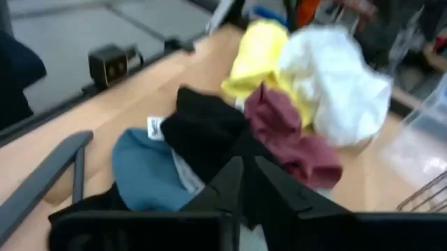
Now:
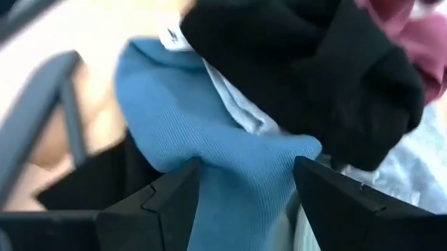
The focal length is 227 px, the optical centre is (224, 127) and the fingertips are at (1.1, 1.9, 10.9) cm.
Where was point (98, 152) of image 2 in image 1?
[92, 196]
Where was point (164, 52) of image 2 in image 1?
[148, 139]
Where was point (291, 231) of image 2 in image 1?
out of view
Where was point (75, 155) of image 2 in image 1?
[74, 197]
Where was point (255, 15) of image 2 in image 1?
[201, 130]
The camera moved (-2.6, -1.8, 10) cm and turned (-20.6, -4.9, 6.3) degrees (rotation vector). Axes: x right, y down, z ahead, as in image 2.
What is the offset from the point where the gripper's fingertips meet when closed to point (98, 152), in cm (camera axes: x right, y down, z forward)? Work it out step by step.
In image 1: (92, 196)
Lens distortion: small, but the point shifts too little to triangulate reliably
Estimated depth ≈ 13.9 cm
Right of the camera = (x − centre x) × depth / focal length = (98 − 224) × 13.9 / 227 = -7.7 cm
Down from the camera = (y − centre y) × depth / focal length = (152 − 127) × 13.9 / 227 = 1.5 cm
Offset = (right, down, depth) − fingertips = (-7.7, 1.5, 13.9) − (1.1, 1.9, 10.9) = (-8.8, -0.4, 3.0) cm
Between the fingers? no
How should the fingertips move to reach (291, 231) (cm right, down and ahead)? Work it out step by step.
In image 1: out of view, so can't triangulate
Estimated depth ≈ 14.3 cm
Right of the camera ≈ 4.3 cm
Down from the camera ≈ 6.7 cm
Offset = (right, down, depth) − fingertips = (4.3, 6.7, 14.3) − (1.1, 1.9, 10.9) = (3.2, 4.8, 3.4) cm
Between the fingers? no
